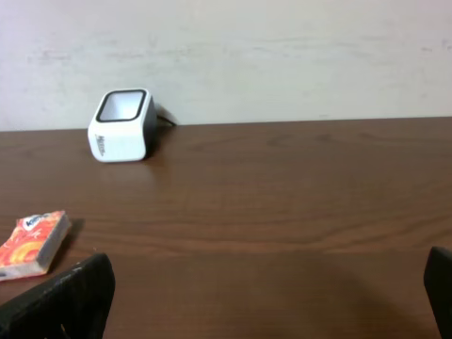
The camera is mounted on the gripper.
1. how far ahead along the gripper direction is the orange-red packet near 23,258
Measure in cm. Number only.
15.4
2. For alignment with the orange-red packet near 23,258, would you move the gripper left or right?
left
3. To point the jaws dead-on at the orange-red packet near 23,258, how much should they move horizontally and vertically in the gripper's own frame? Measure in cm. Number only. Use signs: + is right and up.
(-23.1, -12.8)
